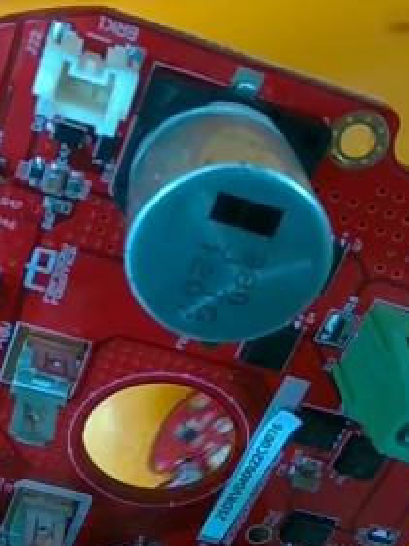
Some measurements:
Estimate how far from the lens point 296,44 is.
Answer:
Estimated at 20.7cm.
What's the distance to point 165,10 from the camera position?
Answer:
I'd say 19.8cm.
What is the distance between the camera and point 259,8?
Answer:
Roughly 20.1cm from the viewpoint.
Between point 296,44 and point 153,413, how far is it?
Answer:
They're about 12.5cm apart.
